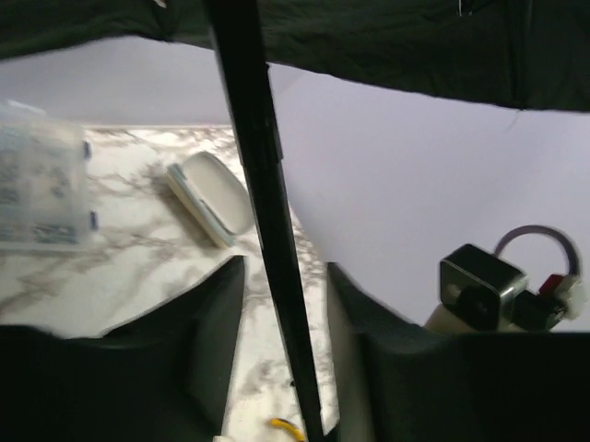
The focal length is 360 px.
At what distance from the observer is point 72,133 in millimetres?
530

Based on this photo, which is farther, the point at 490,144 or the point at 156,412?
the point at 490,144

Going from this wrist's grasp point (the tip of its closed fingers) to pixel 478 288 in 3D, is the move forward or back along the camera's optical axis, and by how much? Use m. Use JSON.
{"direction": "forward", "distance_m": 0.047}

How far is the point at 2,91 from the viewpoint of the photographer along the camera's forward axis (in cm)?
45.9

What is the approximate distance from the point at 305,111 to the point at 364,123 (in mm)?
154

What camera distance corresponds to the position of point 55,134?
51.2 cm

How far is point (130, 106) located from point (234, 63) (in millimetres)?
649

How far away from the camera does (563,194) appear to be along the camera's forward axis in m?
0.66

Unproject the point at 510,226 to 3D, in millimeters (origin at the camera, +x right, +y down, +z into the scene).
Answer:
(426, 3, 716)

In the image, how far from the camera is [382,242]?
858 millimetres

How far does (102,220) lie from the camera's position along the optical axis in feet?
1.78

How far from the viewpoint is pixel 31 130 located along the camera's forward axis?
48.6cm

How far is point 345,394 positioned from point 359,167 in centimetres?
79.3

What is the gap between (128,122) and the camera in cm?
65.9

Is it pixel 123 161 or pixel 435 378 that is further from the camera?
pixel 123 161

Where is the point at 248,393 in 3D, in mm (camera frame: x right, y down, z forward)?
(-81, 278, 592)

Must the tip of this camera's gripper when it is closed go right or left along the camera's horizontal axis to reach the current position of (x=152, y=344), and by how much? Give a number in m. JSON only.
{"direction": "left", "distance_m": 0.017}

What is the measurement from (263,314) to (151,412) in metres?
0.65

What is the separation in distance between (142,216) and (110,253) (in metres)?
0.09

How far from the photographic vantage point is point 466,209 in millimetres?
750

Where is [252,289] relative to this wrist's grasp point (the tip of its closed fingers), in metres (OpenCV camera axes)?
(-0.082, 0.106, 0.552)

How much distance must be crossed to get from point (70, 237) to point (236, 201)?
32.2cm

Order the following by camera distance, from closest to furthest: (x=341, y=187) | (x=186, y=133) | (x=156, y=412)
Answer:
(x=156, y=412) → (x=186, y=133) → (x=341, y=187)

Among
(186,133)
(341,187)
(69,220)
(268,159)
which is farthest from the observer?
(341,187)

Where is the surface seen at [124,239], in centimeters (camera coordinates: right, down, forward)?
(-26.6, 2.2, 55.4)

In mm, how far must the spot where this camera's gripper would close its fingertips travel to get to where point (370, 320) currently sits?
69

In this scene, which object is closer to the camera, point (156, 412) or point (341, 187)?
point (156, 412)
